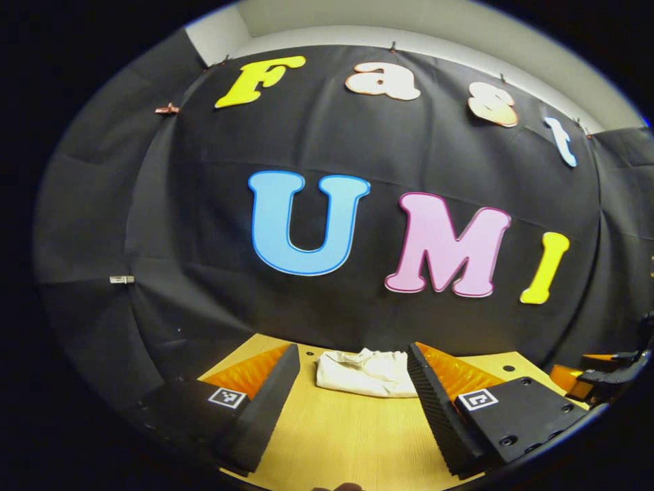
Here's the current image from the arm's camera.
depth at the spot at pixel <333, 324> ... 25.8 in.
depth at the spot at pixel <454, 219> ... 20.1 in.
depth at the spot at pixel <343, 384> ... 19.3 in.
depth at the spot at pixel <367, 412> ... 15.0 in.
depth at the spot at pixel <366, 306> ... 24.1 in.
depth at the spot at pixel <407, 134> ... 19.9 in.
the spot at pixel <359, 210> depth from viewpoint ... 22.1 in.
